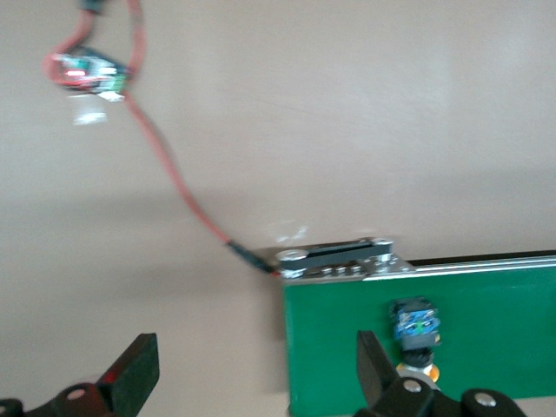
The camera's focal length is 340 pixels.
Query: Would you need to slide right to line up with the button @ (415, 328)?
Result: yes
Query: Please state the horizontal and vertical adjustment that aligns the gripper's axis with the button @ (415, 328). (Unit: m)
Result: 0.141 m to the right, 0.065 m down
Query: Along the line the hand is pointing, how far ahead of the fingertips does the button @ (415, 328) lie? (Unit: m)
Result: 0.157 m
